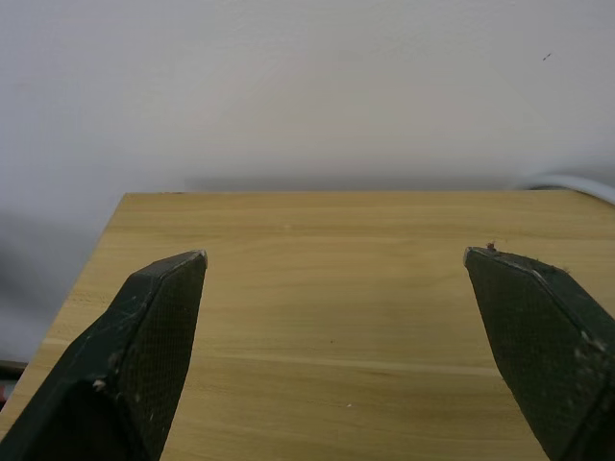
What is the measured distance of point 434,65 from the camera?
241 millimetres

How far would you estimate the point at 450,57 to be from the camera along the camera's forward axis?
0.236 metres

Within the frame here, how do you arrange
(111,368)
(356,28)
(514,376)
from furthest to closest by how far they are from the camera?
(356,28) → (514,376) → (111,368)

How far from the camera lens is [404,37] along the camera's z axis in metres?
0.230

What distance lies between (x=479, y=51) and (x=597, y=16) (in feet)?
0.200

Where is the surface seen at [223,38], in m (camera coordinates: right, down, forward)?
(-0.054, -0.122, 0.244)

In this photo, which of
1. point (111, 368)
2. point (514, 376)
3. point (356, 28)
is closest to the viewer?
point (111, 368)

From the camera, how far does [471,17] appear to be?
218 mm

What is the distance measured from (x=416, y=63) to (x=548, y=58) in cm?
7.9

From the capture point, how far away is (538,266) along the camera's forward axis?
0.077 meters

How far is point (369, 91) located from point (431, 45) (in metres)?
0.048

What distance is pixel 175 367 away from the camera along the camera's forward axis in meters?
0.075

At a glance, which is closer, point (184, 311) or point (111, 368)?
point (111, 368)

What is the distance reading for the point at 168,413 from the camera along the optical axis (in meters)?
0.072

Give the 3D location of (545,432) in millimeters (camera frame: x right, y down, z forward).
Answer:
(44, 38, 69)

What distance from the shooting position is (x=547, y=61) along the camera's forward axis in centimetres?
23.1

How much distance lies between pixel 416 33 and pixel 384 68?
2.8cm

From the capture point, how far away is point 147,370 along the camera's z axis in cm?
6.4

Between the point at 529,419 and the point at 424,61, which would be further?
the point at 424,61

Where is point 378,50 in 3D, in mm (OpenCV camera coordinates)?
(44, -112, 237)

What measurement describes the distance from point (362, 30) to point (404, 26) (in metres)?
0.024

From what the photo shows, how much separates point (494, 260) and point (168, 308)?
7.2 cm
